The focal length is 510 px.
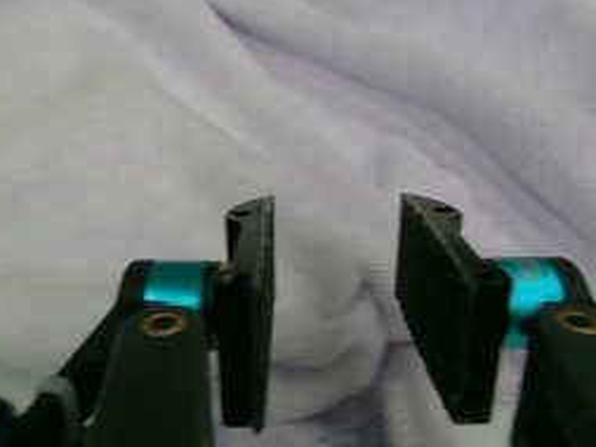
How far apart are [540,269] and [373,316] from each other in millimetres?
85

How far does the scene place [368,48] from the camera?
0.236 meters

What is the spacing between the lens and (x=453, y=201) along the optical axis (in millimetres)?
194

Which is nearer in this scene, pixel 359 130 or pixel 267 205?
pixel 267 205

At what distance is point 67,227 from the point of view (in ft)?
0.647

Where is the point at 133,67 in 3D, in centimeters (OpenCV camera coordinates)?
(-8.0, -7.6, 24.4)

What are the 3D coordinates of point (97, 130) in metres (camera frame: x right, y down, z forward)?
(-0.088, -0.041, 0.222)

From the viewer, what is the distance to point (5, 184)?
21.4 cm

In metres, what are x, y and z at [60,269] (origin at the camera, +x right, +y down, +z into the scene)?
(-0.088, 0.017, 0.188)

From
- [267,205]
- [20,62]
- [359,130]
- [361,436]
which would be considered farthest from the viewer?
[20,62]

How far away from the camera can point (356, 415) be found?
0.497ft

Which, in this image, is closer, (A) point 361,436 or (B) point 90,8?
(A) point 361,436

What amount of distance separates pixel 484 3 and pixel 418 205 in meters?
0.194

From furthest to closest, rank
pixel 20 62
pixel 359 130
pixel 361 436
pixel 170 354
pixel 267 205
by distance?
1. pixel 20 62
2. pixel 359 130
3. pixel 361 436
4. pixel 267 205
5. pixel 170 354

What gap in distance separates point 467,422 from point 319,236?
0.101m

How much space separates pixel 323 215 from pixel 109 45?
152mm

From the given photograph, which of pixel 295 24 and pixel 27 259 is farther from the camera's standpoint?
pixel 295 24

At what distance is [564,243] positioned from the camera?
0.590 feet

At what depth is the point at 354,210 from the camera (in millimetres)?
186

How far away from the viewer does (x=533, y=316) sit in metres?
0.072

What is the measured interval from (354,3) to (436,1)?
1.66 inches

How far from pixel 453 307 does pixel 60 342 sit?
139 millimetres

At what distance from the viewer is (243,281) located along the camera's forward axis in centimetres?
7.7
